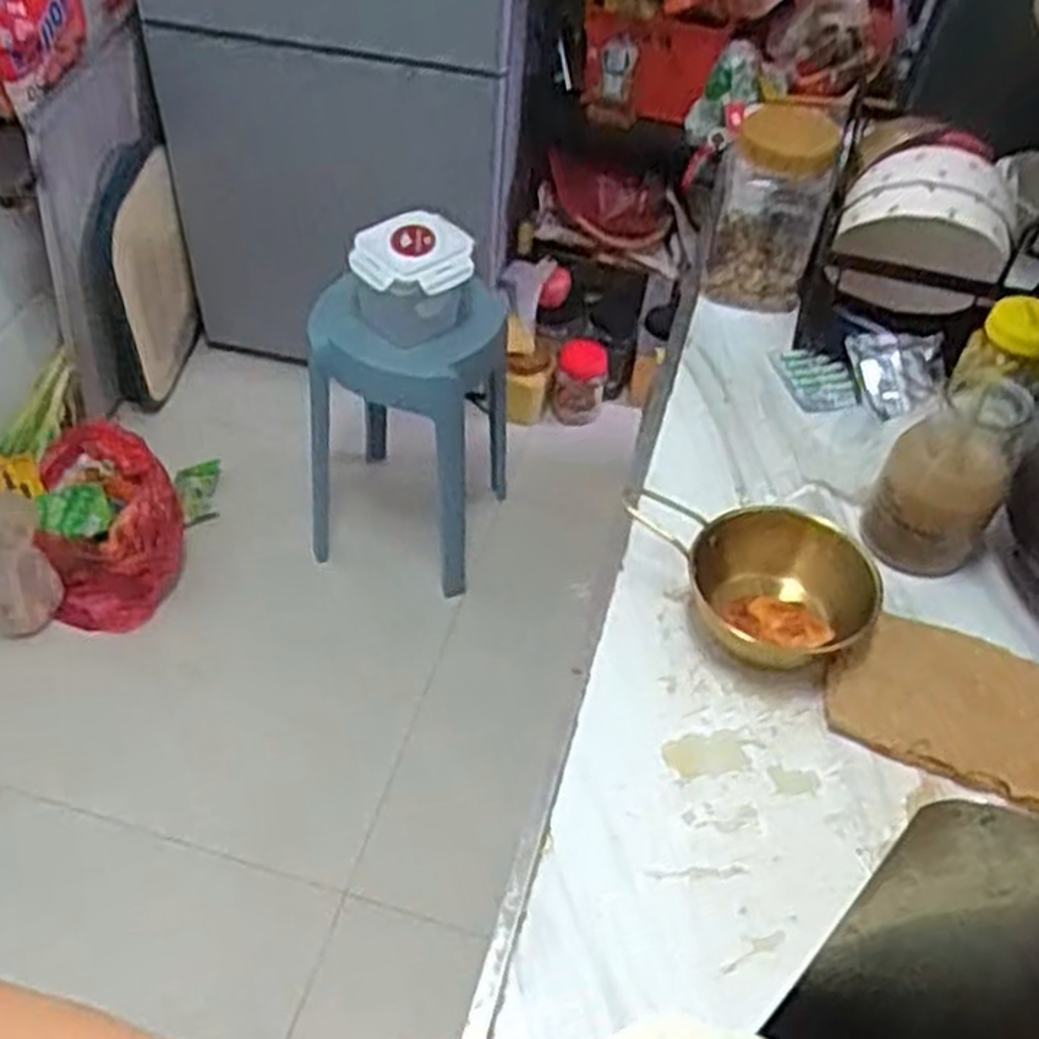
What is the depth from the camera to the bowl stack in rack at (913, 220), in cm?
93.3
